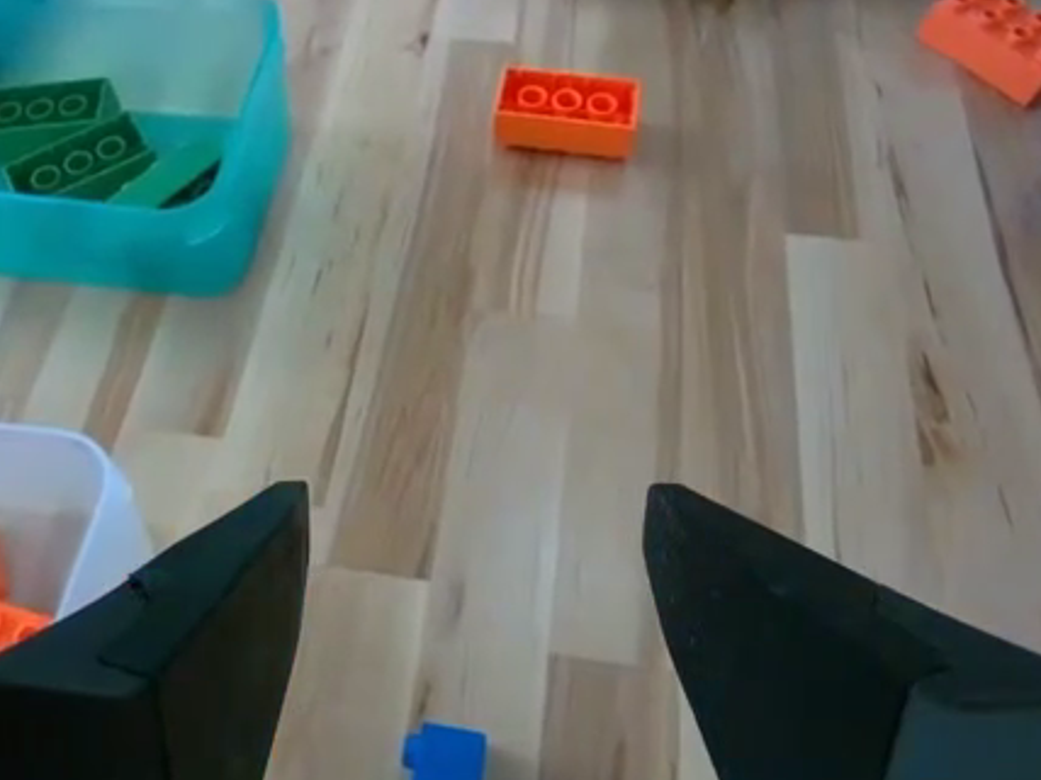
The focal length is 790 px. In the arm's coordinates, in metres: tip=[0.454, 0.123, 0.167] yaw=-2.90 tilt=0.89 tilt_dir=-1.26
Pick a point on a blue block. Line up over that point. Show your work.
Blue block: pixel (439, 766)
Spot straight below the gripper: (495, 714)
Gap right in the image ≈ -0.017 m
Gap up in the image ≈ -0.018 m
Image right, in the arm's axes = (cos(yaw), sin(yaw)) = (cos(-2.90), sin(-2.90)) = (-0.971, -0.239)
Image up, in the arm's axes = (-sin(yaw), cos(yaw)) = (0.239, -0.971)
Move = gap right * image right + gap up * image up = -0.017 * (-0.971, -0.239) + (-0.018) * (0.239, -0.971) = (0.012, 0.022) m
Target = tip + move = (0.454, 0.123) + (0.012, 0.022) = (0.466, 0.145) m
Length of the move = sqrt(0.012^2 + 0.022^2) = 0.025 m
Lined up before moving (within 0.02 m)? 0.025 >= 0.02, so no
